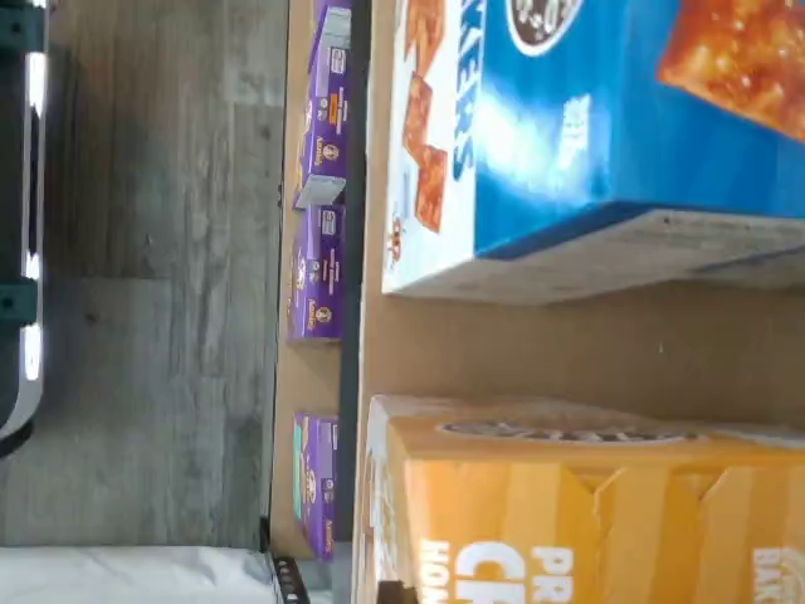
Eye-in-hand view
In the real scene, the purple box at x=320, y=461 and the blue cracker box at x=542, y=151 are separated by 0.65 meters, point to point.
